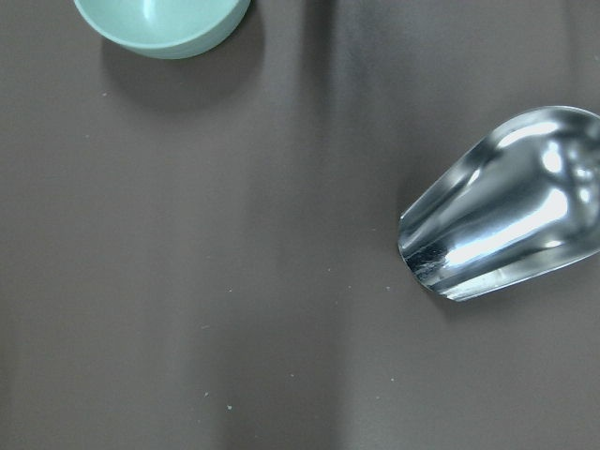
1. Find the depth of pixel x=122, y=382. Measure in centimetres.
32.3cm
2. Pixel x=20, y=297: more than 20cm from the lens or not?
yes
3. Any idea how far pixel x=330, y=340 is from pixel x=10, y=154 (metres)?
0.296m
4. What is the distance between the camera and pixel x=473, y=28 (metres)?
0.321m
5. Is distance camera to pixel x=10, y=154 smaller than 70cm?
yes
